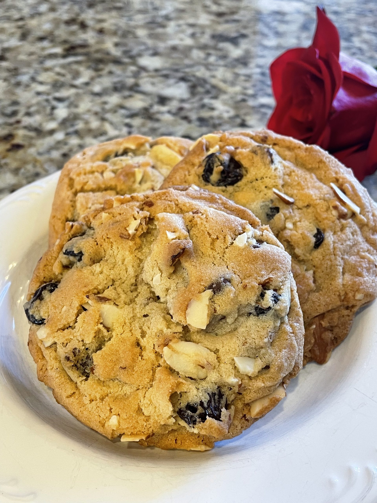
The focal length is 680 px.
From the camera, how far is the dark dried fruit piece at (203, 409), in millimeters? Roughly 209 mm
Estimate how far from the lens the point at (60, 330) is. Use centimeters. Roughly 22 cm
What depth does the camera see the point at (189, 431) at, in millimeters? Roughly 213 mm
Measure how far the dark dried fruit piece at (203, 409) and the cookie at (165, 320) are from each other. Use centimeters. Roughly 3 cm
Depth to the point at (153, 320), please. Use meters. Roughly 0.22 m
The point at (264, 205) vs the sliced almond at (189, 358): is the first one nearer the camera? No
